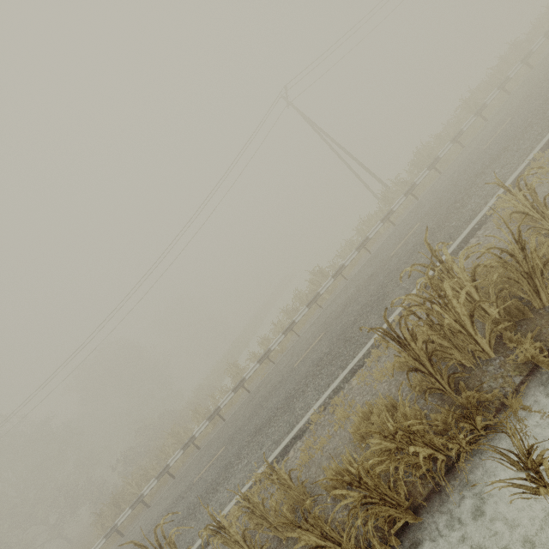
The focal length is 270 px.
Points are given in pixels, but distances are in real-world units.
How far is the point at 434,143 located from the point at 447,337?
60.2 ft

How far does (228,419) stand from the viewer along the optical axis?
1374 centimetres

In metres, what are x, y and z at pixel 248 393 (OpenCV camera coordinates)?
(-1.47, 6.65, 15.38)

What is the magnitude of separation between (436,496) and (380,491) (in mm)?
841

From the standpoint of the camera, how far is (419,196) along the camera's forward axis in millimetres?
15914

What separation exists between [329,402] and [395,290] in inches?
149

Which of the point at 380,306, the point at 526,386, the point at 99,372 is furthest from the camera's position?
the point at 99,372

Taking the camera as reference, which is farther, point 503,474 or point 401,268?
point 401,268

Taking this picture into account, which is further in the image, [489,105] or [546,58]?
[489,105]

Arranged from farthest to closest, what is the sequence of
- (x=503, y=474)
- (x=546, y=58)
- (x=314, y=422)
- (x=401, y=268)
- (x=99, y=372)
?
(x=99, y=372)
(x=546, y=58)
(x=401, y=268)
(x=314, y=422)
(x=503, y=474)

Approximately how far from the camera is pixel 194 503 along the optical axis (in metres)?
8.93

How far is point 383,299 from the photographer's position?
8.48m

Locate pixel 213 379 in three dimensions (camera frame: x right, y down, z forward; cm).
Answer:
(-708, 1212, 3167)

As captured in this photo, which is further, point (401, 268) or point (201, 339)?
point (201, 339)

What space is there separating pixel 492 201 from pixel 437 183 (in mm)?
7160

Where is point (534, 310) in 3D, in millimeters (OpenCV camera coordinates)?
(3897, 533, 4109)

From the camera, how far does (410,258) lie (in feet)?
29.7

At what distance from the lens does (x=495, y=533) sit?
3.14m

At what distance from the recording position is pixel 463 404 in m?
3.86
